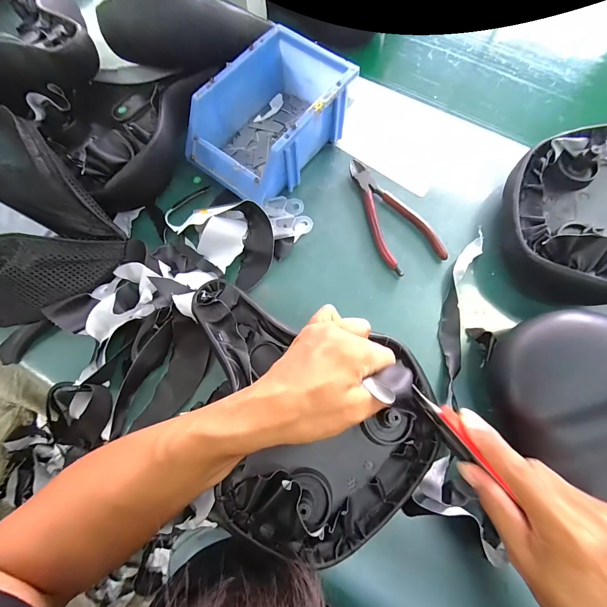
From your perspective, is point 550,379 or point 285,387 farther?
point 550,379

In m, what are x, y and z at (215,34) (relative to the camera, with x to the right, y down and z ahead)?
(-0.100, -0.307, 0.354)

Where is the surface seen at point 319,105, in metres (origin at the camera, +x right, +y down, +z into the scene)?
(0.017, -0.204, 0.321)

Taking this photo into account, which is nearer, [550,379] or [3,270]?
[550,379]

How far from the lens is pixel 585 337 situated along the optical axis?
9.65 inches

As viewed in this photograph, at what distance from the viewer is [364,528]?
0.238 metres

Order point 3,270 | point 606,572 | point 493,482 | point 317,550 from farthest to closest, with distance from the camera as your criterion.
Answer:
point 3,270 → point 317,550 → point 493,482 → point 606,572

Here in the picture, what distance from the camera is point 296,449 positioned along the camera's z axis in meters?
0.251

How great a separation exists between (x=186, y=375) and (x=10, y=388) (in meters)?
0.508

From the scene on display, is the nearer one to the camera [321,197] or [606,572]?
[606,572]

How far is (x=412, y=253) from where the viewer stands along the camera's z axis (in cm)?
35.1

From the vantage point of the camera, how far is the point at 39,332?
32.3 centimetres

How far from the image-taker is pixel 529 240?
30.7 cm

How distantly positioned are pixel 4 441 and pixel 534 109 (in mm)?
1076

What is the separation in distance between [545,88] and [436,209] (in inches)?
10.71

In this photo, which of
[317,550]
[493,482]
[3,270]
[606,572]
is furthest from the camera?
[3,270]

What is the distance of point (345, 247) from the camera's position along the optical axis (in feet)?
1.166

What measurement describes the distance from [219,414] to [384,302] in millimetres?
209

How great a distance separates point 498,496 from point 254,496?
0.163 meters

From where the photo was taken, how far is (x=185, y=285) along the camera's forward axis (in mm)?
316

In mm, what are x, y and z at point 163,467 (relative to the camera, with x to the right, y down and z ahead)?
(-88, 103, 194)

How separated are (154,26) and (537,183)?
44.6 cm

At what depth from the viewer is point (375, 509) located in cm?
24.4
